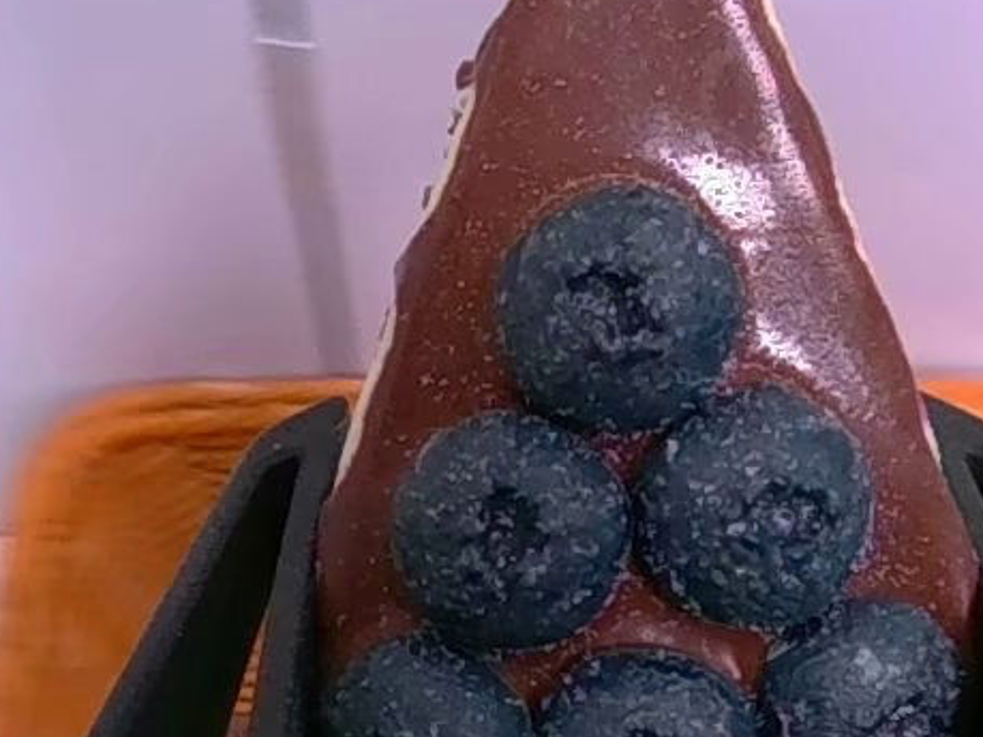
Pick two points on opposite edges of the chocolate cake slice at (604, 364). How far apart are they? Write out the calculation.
Real size ≈ 4.0 cm
Edges: (378, 359), (911, 372)
Apparent size = √((911 - 378)² + (372 - 359)²) = 533 px
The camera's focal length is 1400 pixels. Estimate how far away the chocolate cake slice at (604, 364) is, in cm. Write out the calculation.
Distance from the camera = focal length · real size / apparent size = 1400 · 4.0 / 533 = 10.5 cm
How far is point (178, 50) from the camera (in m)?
0.27
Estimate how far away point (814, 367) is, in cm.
10.3
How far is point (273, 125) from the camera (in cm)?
29.3
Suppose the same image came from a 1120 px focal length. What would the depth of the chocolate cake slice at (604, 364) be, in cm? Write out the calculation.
Distance from the camera = focal length · real size / apparent size = 1120 · 4.0 / 533 = 8.4 cm
